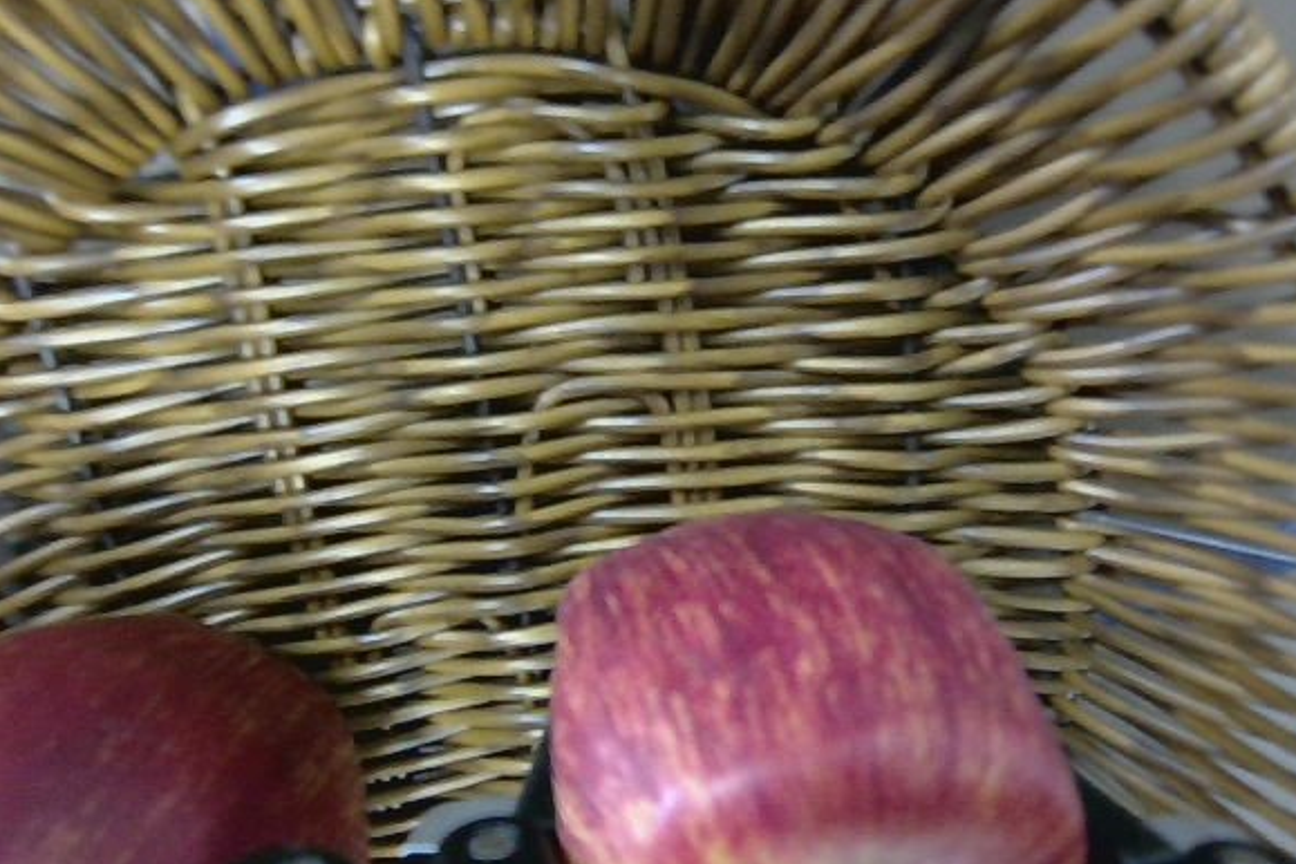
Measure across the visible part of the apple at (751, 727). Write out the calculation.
True size ≈ 5.5 cm
Opposite edges: (551, 727), (1053, 727)
Size in the image = 1053 − 551 = 502 px
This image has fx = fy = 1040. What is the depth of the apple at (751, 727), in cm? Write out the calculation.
Distance = focal length × true size / size in the image = 1040 × 5.5 / 502 = 11.4 cm
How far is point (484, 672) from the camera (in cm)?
20.4
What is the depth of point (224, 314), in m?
0.18
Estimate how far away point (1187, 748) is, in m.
0.19
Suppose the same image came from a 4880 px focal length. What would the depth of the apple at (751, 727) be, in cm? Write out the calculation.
Distance = focal length × true size / size in the image = 4880 × 5.5 / 502 = 53.5 cm
